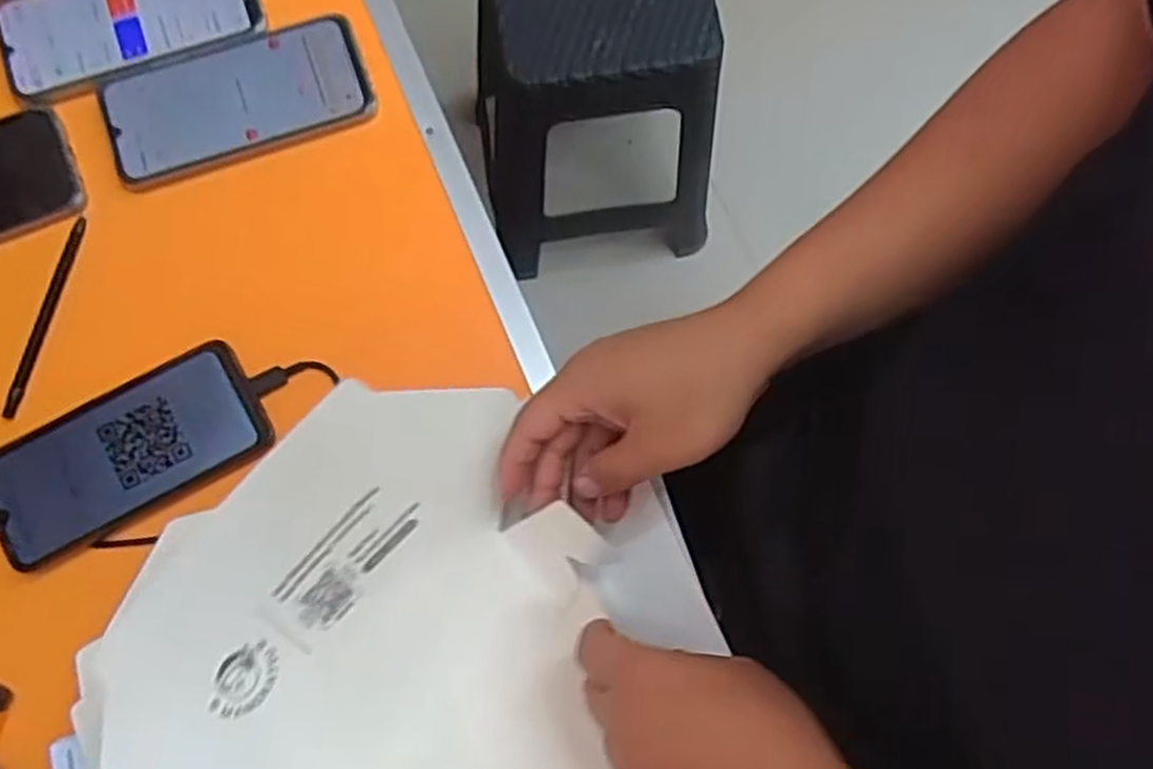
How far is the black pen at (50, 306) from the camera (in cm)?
52.8
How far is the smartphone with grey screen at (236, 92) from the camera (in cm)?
54.9
